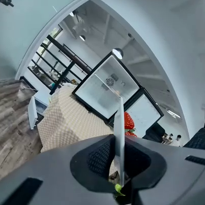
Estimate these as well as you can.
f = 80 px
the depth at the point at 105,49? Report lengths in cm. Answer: ~429.8cm
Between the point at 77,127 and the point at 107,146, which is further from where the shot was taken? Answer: the point at 77,127
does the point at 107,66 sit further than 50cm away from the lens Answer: yes
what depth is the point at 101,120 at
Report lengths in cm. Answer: ~72.3cm
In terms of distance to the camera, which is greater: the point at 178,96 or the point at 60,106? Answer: the point at 178,96
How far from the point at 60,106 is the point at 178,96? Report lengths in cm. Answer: ~269.0cm
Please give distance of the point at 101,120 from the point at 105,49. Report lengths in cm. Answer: ~505.5cm
